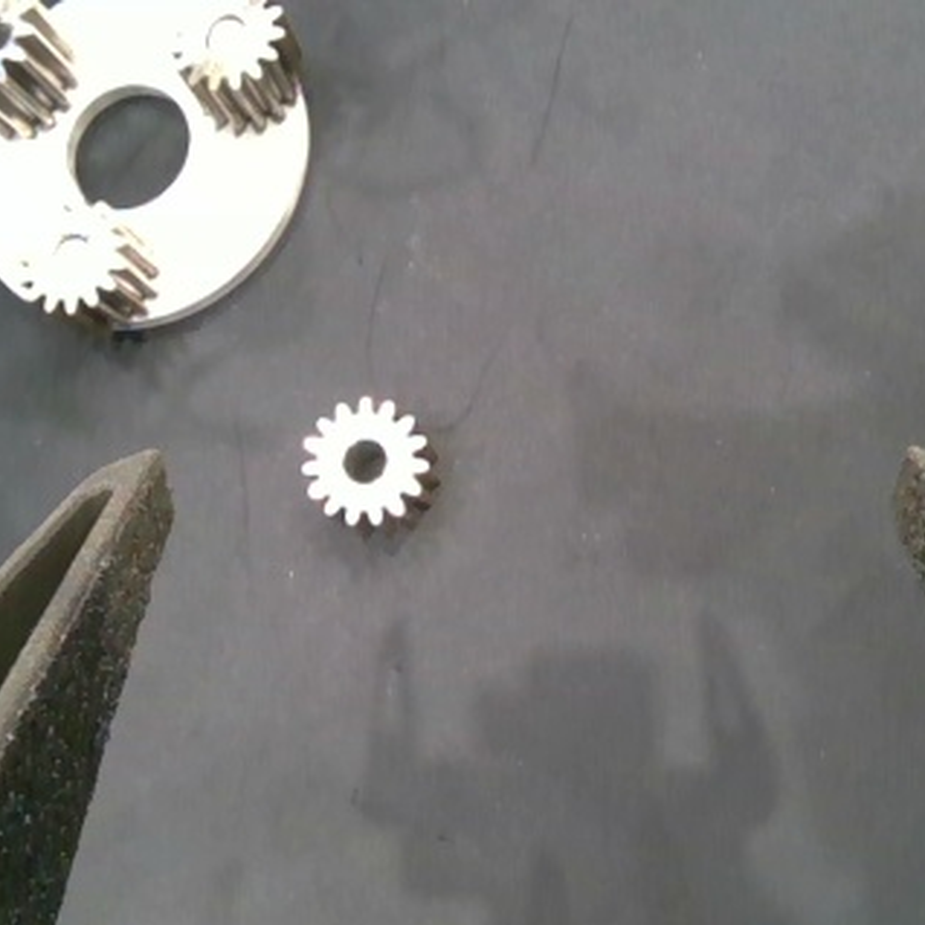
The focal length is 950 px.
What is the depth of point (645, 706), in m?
0.306
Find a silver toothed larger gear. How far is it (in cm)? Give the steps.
Position in the image: (369, 453)
Opposite edges: (356, 406), (380, 525)
Apparent size = sqrt((380 - 356)^2 + (525 - 406)^2) = 121 px
True size: about 4.0 cm
Distance = focal length * true size / apparent size = 950 * 4.0 / 121 = 31.4 cm
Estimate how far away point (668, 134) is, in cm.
32.8
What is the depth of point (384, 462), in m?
0.313
